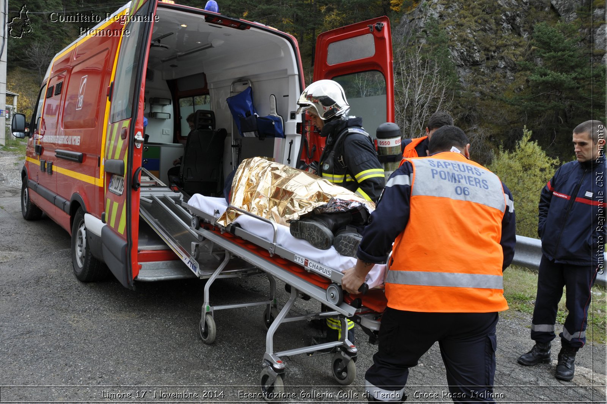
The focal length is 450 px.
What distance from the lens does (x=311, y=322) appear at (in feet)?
12.4

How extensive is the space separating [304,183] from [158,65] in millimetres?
4958

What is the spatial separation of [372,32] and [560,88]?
1907cm

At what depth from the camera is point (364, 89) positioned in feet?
14.6

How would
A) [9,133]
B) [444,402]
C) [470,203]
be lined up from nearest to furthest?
[470,203] < [444,402] < [9,133]

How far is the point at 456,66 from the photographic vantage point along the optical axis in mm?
25531

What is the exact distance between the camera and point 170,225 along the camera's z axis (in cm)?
402

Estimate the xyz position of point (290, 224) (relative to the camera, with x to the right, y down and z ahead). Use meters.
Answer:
(-0.07, 0.13, 2.54)

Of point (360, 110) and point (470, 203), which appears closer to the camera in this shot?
point (470, 203)

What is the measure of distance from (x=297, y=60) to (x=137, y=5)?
1.60 meters

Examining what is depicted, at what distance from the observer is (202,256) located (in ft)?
12.0

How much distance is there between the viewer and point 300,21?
2752 centimetres

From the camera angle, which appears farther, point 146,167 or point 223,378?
point 146,167

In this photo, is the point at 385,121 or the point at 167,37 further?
the point at 167,37

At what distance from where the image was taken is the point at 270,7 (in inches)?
1024

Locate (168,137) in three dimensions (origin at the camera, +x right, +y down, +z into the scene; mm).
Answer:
(-2300, -1093, 7680)

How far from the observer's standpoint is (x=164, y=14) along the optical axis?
3.95m

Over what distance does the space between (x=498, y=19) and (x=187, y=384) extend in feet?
99.7

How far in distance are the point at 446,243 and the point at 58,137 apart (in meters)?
4.67

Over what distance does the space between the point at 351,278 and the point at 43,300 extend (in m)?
3.12

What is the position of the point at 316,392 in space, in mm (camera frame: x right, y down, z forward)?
(82, 1160, 2754)

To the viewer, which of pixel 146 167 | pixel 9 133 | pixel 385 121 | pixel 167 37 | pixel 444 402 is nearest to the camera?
pixel 444 402

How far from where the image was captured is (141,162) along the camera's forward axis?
10.7 ft
